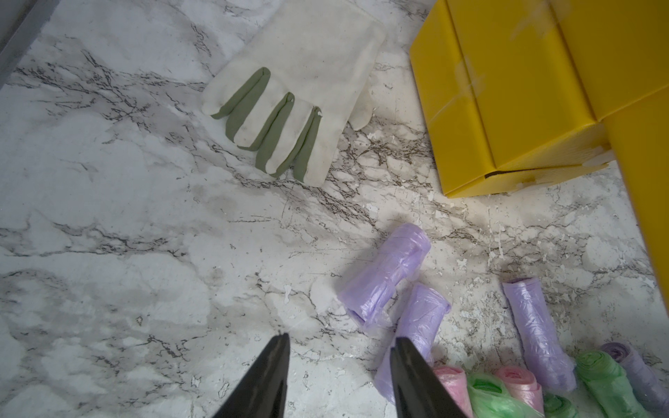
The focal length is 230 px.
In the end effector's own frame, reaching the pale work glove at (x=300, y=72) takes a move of 1.7 in to the left, 4.0 in up and 9.8 in forward.
